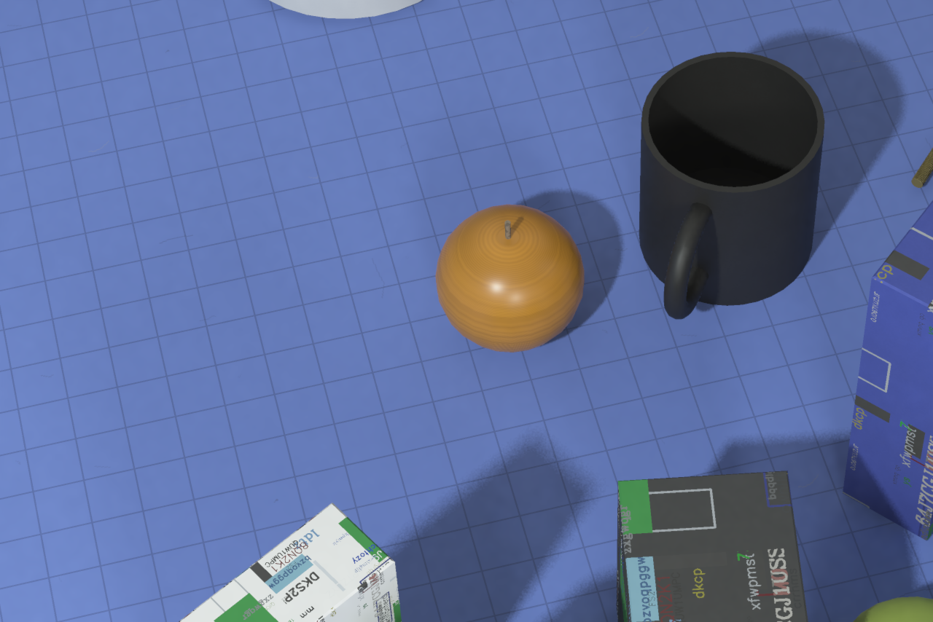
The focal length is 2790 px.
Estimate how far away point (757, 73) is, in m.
1.233
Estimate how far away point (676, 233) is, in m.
1.222
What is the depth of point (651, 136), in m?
1.234
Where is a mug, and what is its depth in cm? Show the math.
Location: (731, 146)
Endpoints: (729, 305), (734, 51)
Size in pixels = √((734 − 729)² + (305 − 51)²) = 254 px
Actual size ≈ 11.3 cm
Distance from the camera = focal length × actual size ÷ size in pixels = 2790 × 11.3 ÷ 254 = 124.1 cm
